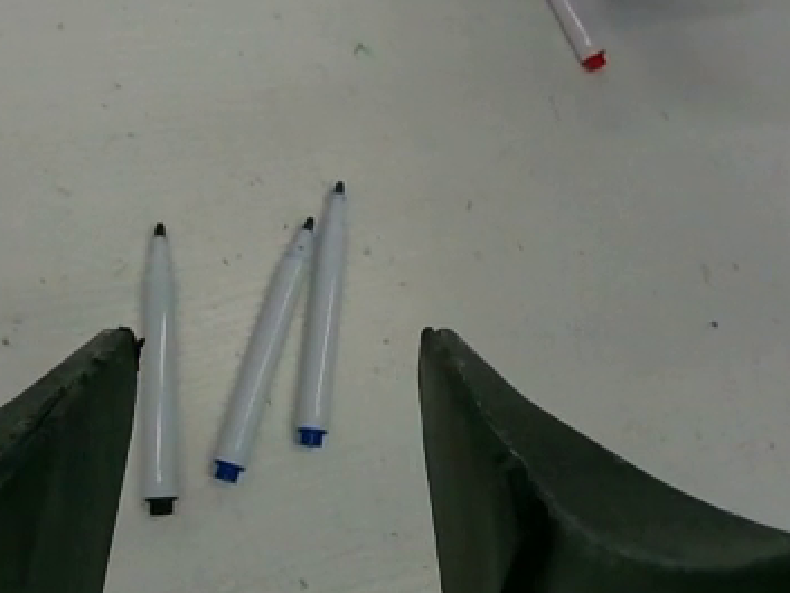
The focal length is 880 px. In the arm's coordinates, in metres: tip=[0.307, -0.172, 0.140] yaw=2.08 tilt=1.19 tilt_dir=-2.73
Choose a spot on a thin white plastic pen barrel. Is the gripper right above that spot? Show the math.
Thin white plastic pen barrel: pixel (157, 359)
Spot straight below the gripper: (195, 414)
Error right in the image ~ -0.013 m
Error up in the image ~ 0.015 m
Image right, in the arm's axes = (cos(yaw), sin(yaw)) = (cos(2.08), sin(2.08)) = (-0.487, 0.873)
Image up, in the arm's axes = (-sin(yaw), cos(yaw)) = (-0.873, -0.487)
Move = error right * image right + error up * image up = -0.013 * (-0.487, 0.873) + 0.015 * (-0.873, -0.487) = (-0.007, -0.019) m
Target = tip + move = (0.307, -0.172) + (-0.007, -0.019) = (0.300, -0.191) m
Length of the move = sqrt((-0.007)**2 + (-0.019)**2) = 0.02025 m
Lined up (within 0.02 m)? 0.02025 >= 0.02, so no
